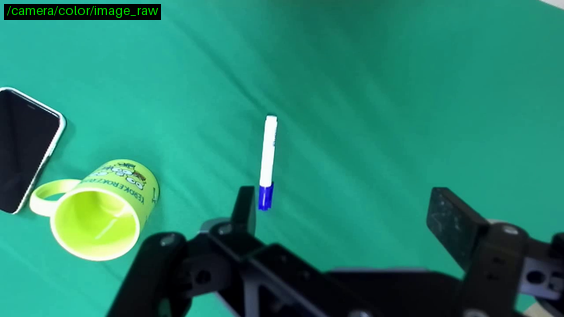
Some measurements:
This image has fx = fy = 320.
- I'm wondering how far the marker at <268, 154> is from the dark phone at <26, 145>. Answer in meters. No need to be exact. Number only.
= 0.29
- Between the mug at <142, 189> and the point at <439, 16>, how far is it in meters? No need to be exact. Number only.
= 0.42
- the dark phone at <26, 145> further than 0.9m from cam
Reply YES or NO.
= NO
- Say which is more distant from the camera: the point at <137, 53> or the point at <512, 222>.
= point at <512, 222>
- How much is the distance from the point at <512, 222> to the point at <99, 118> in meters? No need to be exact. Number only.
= 0.63
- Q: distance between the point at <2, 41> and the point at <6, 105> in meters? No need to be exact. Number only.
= 0.07
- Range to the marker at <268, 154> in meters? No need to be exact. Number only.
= 0.43
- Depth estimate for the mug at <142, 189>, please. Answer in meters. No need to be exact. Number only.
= 0.38
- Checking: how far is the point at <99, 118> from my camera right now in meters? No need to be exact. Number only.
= 0.39
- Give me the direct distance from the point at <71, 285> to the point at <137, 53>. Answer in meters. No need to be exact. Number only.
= 0.34
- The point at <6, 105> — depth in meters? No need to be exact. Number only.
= 0.37
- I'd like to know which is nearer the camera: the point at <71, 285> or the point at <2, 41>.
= point at <2, 41>
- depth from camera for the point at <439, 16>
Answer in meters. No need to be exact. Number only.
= 0.41
